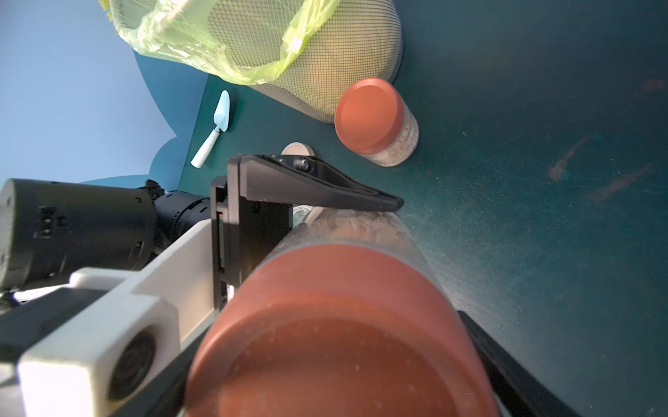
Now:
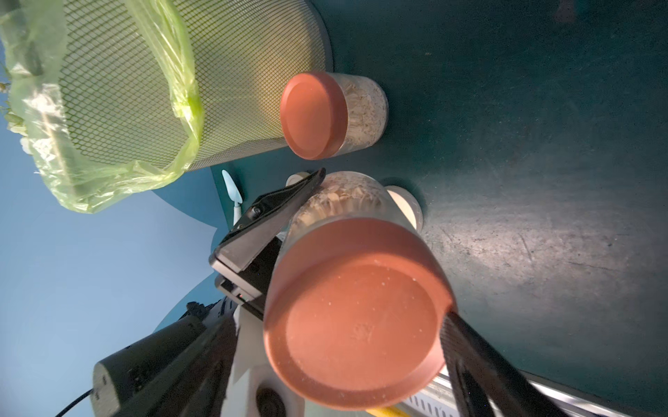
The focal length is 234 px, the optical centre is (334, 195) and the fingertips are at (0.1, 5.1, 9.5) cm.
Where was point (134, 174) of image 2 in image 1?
[212, 53]
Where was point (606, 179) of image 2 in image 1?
[520, 286]
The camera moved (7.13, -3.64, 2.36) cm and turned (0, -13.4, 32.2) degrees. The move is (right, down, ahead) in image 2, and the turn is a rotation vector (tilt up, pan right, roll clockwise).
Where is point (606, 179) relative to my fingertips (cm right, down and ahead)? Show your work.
Same point in image 1: (520, 286)
Lens distortion: small, but non-square pixels can throw off triangulation
Depth by eye ~ 18.7 cm
Right of the camera ~ 21.8 cm
Down from the camera ~ -1.1 cm
From the fingertips = (right, down, depth) - fingertips = (21.8, -1.1, 18.7) - (0.1, 5.1, 9.5) = (21.7, -6.2, 9.2) cm
Is that point where the fingertips would close? no
